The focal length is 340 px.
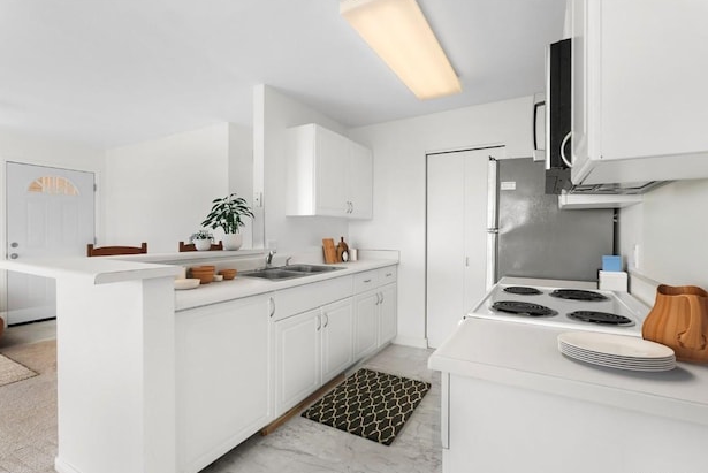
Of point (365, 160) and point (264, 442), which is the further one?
point (365, 160)

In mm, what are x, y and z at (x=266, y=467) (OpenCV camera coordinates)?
(-439, 1163, 1695)

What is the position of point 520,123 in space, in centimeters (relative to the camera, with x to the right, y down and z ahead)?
(149, -100, 300)

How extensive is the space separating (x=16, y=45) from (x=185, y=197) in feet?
7.15

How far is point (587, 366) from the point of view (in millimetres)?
830

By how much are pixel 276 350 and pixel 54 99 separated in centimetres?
318

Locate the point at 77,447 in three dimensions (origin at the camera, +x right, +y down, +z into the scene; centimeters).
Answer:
(-128, 98, 158)

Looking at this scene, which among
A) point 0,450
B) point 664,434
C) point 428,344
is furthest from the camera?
point 428,344

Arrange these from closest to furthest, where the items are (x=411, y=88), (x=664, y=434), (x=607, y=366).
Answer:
(x=664, y=434), (x=607, y=366), (x=411, y=88)

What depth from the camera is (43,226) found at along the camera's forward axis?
4.48 metres

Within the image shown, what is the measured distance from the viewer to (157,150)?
4561mm

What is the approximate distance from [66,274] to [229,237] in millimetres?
1279

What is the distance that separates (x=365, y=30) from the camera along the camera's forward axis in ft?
6.12

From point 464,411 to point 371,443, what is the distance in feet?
4.04

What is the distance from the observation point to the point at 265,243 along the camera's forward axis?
2793 millimetres

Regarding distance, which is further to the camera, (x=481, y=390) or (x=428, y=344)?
(x=428, y=344)

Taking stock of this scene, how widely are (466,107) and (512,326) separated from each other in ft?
8.65

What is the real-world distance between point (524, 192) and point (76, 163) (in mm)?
5668

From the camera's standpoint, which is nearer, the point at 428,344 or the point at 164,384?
the point at 164,384

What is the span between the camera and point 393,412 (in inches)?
85.6

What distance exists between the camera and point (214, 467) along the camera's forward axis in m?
1.70

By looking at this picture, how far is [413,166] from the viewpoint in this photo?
3.52m

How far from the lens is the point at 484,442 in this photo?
86 centimetres
